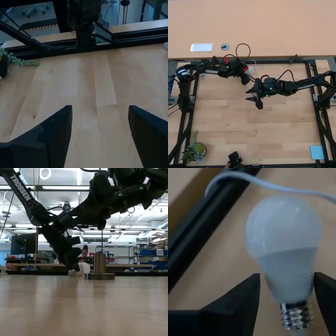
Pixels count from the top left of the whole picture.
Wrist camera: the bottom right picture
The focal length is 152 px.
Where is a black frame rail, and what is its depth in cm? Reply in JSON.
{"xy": [178, 261], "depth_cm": 14.0}
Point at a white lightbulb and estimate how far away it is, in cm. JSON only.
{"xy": [283, 257], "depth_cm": 8.9}
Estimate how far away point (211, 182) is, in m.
0.163
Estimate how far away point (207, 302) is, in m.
0.132
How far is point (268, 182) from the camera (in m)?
0.171
